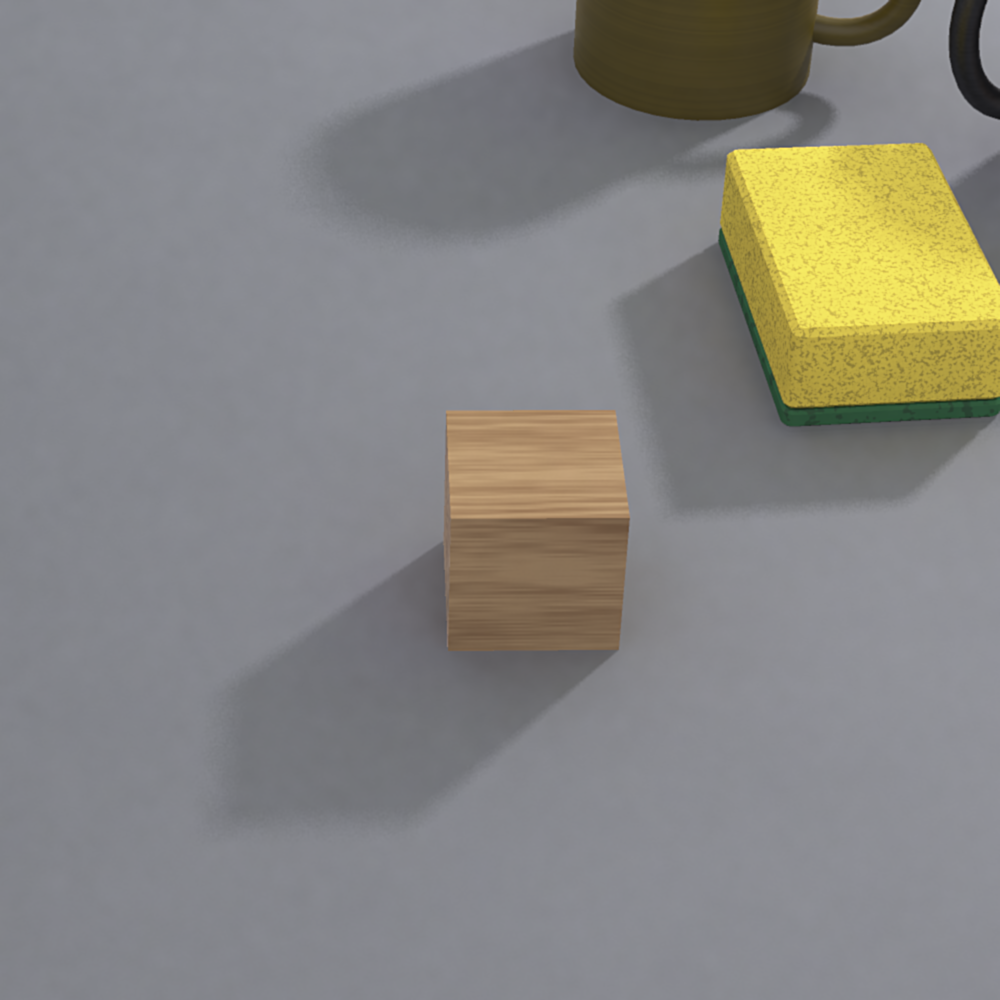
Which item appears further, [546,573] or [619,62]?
[619,62]

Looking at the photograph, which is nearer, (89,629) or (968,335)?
(89,629)

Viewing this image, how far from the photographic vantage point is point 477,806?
575 mm

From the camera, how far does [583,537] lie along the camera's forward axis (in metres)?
0.59

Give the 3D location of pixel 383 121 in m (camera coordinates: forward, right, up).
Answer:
(0.826, -0.040, 0.131)

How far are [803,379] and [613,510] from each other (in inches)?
4.52

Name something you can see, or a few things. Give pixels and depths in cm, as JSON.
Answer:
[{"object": "sponge", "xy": [861, 285], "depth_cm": 69.3}]

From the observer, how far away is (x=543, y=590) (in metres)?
0.60

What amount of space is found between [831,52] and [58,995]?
494mm

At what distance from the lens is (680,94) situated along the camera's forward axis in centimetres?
82.7

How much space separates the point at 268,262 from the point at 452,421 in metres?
0.16

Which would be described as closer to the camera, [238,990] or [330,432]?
[238,990]

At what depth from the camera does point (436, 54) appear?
864 millimetres

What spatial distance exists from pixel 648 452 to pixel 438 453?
60mm

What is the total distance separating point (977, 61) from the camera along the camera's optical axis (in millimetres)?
779

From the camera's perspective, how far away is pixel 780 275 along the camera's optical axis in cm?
69.6

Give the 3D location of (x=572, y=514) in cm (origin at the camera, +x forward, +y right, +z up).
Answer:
(59.2, 1.8, -0.4)

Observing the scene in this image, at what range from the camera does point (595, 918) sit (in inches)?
21.60
